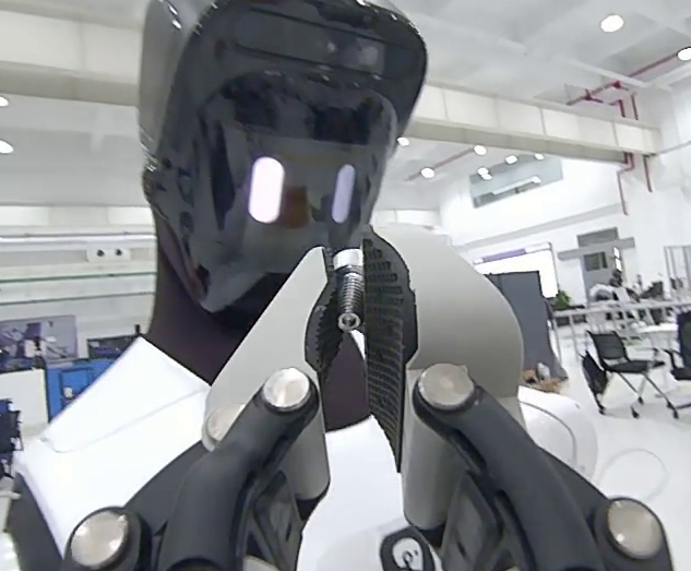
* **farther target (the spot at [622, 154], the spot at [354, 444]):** the spot at [622, 154]
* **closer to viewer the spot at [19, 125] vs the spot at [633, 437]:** the spot at [633, 437]
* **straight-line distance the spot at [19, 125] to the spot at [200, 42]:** 6.24m
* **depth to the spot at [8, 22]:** 4.13m
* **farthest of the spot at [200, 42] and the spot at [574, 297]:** the spot at [574, 297]
